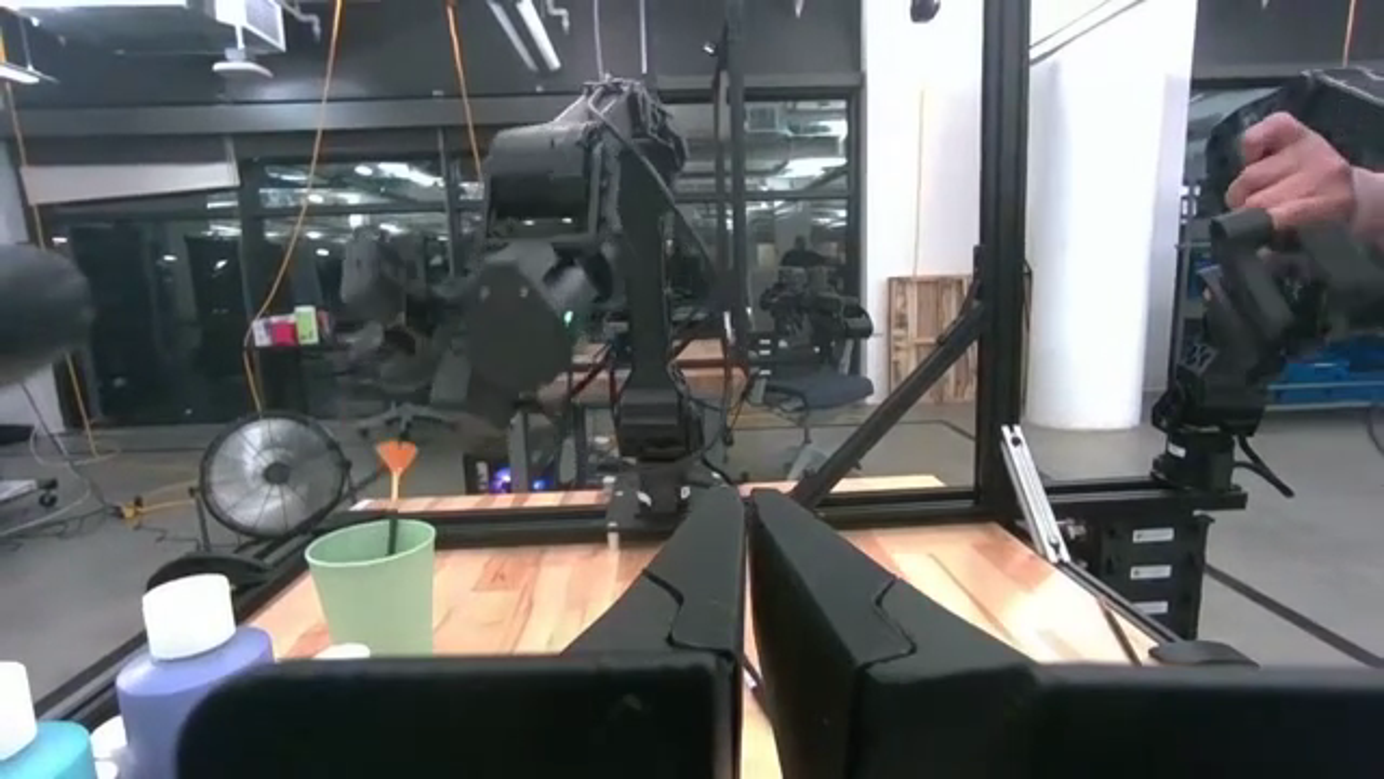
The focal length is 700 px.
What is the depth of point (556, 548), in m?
0.734
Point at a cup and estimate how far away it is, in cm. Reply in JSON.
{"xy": [373, 583], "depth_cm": 45.5}
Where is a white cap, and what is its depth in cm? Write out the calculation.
Location: (189, 617)
Edge pixels: (181, 577), (195, 654)
Apparent size = √((195 - 181)² + (654 - 577)²) = 78 px
Actual size ≈ 3.0 cm
Distance from the camera = focal length · actual size / apparent size = 700 · 3.0 / 78 = 26.9 cm
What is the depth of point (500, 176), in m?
0.432
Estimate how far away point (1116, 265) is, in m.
3.587
